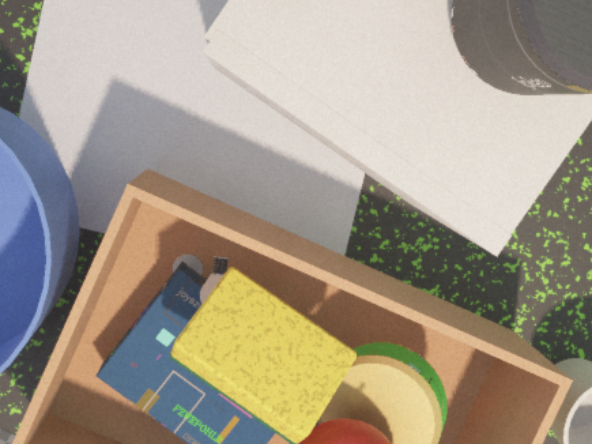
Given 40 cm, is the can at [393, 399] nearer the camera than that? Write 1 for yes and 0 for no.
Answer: 0
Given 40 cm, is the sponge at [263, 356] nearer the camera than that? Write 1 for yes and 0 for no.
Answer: 0
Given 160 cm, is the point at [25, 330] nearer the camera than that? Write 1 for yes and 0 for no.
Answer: 1
